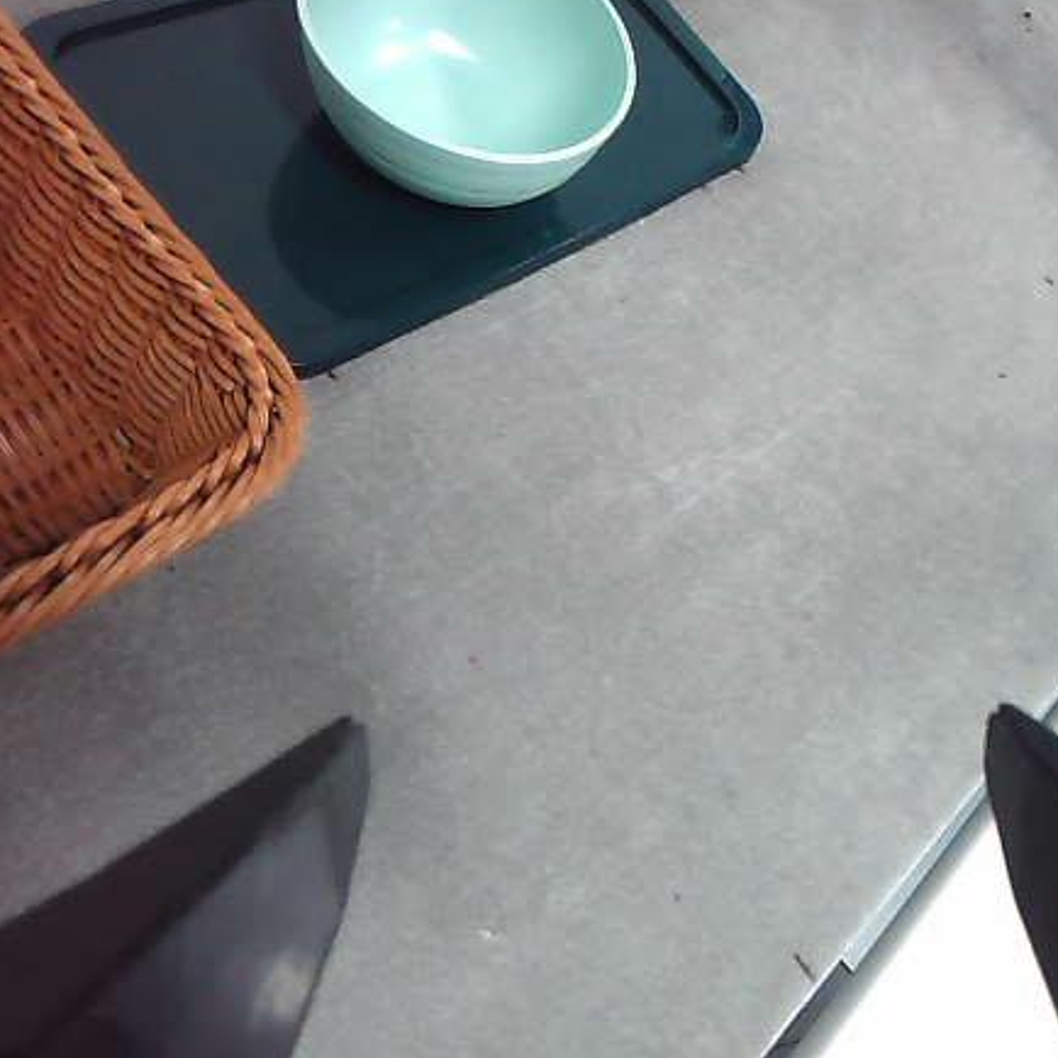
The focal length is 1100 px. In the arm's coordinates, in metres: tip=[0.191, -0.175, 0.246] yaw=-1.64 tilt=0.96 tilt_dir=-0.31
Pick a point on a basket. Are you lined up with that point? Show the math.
Basket: at (54, 379)
Where the gripper would land if it went straight down: (429, 1006)
Offset right in the picture ≈ -0.134 m
Offset up in the picture ≈ 0.165 m
Picture right, in the arm's axes = (cos(yaw), sin(yaw)) = (cos(-1.64), sin(-1.64)) = (-0.069, -0.998)
Picture up, in the arm's axes = (-sin(yaw), cos(yaw)) = (0.998, -0.069)
Move = offset right · picture right + offset up · picture up = -0.134 · (-0.069, -0.998) + 0.165 · (0.998, -0.069) = (0.174, 0.122) m
Target = tip + move = (0.191, -0.175) + (0.174, 0.122) = (0.365, -0.053) m
Distance to move = √(0.174² + 0.122²) = 0.213 m
Lined up (within 0.02 m)? 0.213 ≥ 0.02, so no
